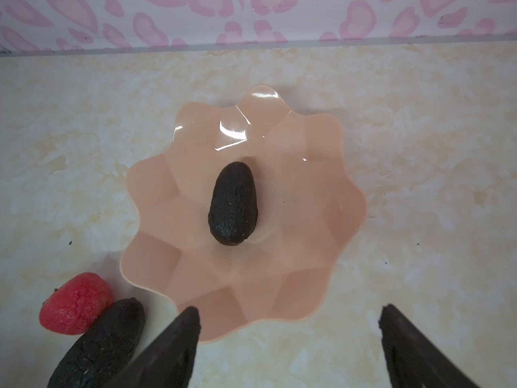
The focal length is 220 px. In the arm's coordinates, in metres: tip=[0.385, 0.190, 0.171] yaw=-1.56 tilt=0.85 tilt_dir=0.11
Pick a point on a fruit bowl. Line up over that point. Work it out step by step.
Fruit bowl: pixel (249, 282)
Spot straight below the gripper: (299, 301)
Offset right in the picture ≈ -0.057 m
Offset up in the picture ≈ 0.016 m
Picture right, in the arm's axes = (cos(yaw), sin(yaw)) = (cos(-1.56), sin(-1.56)) = (0.011, -1.000)
Picture up, in the arm's axes = (-sin(yaw), cos(yaw)) = (1.000, 0.011)
Move = offset right × picture right + offset up × picture up = -0.057 × (0.011, -1.000) + 0.016 × (1.000, 0.011) = (0.015, 0.057) m
New position = tip + move = (0.385, 0.190) + (0.015, 0.057) = (0.400, 0.247) m
Distance to move = √(0.015² + 0.057²) = 0.059 m
Lined up to begin with (within 0.02 m)? 0.059 ≥ 0.02, so no
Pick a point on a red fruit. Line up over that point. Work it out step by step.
Red fruit: pixel (78, 303)
Spot straight below the gripper: (299, 301)
Offset right in the picture ≈ -0.228 m
Offset up in the picture ≈ -0.002 m
Picture right, in the arm's axes = (cos(yaw), sin(yaw)) = (cos(-1.56), sin(-1.56)) = (0.011, -1.000)
Picture up, in the arm's axes = (-sin(yaw), cos(yaw)) = (1.000, 0.011)
Move = offset right × picture right + offset up × picture up = -0.228 × (0.011, -1.000) + (-0.002) × (1.000, 0.011) = (-0.005, 0.228) m
New position = tip + move = (0.385, 0.190) + (-0.005, 0.228) = (0.380, 0.418) m
Distance to move = √((-0.005)² + 0.228²) = 0.228 m
Lined up to begin with (within 0.02 m)? 0.228 ≥ 0.02, so no
